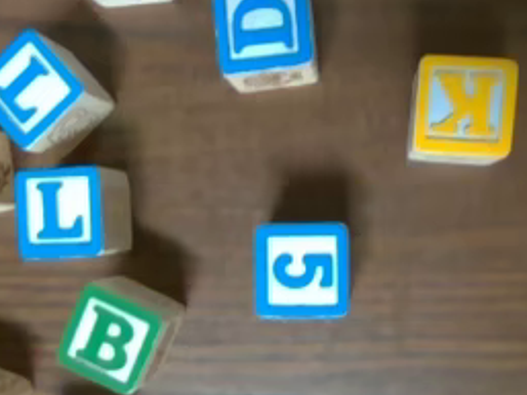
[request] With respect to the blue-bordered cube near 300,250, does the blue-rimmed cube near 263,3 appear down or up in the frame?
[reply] up
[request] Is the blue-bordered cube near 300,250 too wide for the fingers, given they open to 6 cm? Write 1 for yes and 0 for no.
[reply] 0
